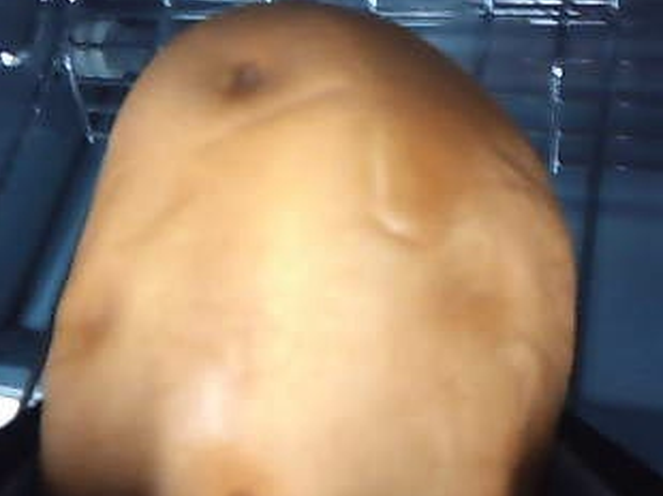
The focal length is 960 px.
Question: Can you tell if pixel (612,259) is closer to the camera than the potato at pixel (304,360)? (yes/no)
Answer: No.

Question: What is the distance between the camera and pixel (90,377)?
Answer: 91 mm.

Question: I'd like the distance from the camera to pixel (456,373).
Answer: I'd estimate 89 mm.

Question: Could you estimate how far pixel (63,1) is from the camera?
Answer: It's 224 mm away.

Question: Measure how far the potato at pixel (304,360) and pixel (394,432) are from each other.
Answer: 10 mm

